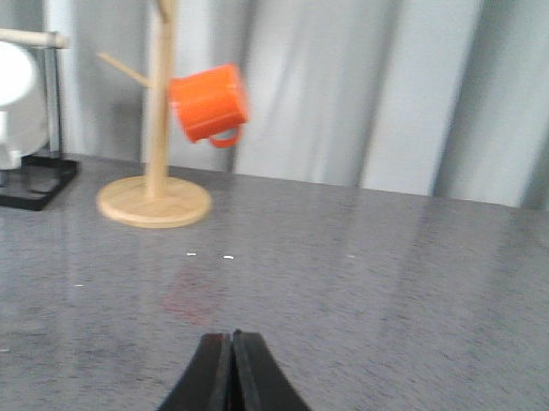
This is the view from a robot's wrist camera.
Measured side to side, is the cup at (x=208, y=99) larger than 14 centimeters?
no

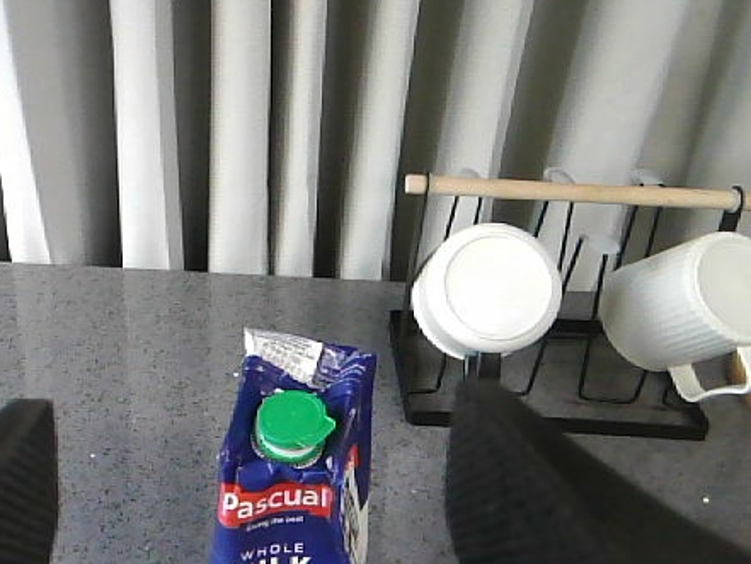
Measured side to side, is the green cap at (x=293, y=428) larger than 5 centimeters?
no

